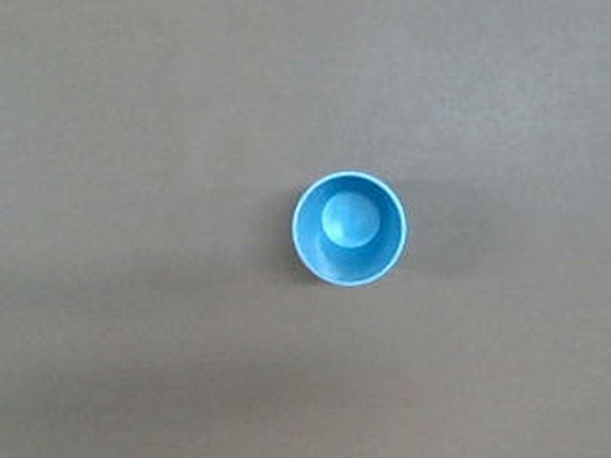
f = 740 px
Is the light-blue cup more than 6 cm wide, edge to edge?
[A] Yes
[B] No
[A] Yes
